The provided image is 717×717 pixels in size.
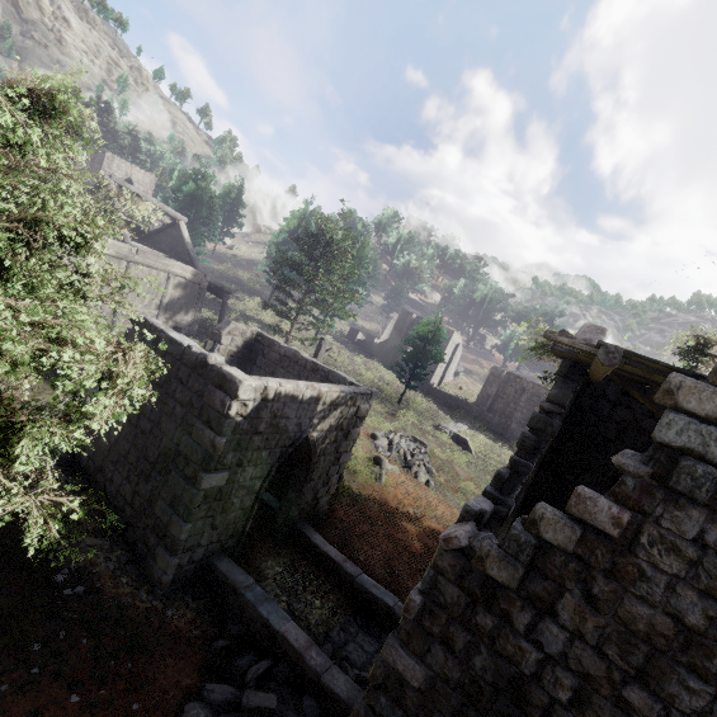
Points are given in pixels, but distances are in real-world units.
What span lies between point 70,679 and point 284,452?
5595mm

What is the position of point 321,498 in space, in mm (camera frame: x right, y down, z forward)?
(-1214, 4549, 12951)

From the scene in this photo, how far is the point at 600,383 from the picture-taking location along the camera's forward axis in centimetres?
981

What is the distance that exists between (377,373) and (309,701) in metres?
30.3

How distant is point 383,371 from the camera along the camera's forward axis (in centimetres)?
3920

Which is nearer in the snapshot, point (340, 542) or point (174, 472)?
point (174, 472)

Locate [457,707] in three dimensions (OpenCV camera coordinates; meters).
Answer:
(1.34, 4.74, 5.34)

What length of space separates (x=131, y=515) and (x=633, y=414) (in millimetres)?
11953

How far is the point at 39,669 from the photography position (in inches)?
248

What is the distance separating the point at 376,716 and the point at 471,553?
9.85 feet

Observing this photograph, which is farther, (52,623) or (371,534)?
(371,534)

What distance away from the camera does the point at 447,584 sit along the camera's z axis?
560 centimetres

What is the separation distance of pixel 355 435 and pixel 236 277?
4461 centimetres

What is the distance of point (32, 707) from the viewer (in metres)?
5.82

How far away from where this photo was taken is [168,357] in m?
9.30

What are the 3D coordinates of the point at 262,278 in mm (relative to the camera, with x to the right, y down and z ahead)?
(-14369, -11680, 60306)

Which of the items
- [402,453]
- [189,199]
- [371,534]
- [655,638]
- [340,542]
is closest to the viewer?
[655,638]

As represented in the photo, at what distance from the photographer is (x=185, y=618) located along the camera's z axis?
28.0ft

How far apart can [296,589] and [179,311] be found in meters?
19.6

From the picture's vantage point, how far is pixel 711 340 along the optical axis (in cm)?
949

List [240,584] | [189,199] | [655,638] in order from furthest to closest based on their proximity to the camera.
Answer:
[189,199], [240,584], [655,638]

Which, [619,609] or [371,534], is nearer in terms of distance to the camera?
[619,609]

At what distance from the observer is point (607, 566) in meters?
4.73
